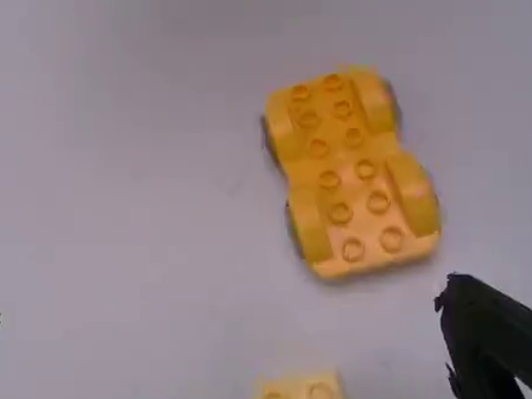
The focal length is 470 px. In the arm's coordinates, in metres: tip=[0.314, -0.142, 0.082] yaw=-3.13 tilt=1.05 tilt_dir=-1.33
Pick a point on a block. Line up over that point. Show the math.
Block: at (302, 398)
Where the gripper would land: (324, 361)
Error right in the picture ≈ -0.006 m
Error up in the picture ≈ -0.014 m
Picture right, in the arm's axes = (cos(yaw), sin(yaw)) = (cos(-3.13), sin(-3.13)) = (-1.000, -0.012)
Picture up, in the arm's axes = (-sin(yaw), cos(yaw)) = (0.012, -1.000)
Move = error right * picture right + error up * picture up = -0.006 * (-1.000, -0.012) + (-0.014) * (0.012, -1.000) = (0.006, 0.014) m
Target = tip + move = (0.314, -0.142) + (0.006, 0.014) = (0.320, -0.128) m
Distance to move = sqrt(0.006^2 + 0.014^2) = 0.015 m
Lined up before the move (within 0.02 m)? 0.015 < 0.02, so yes
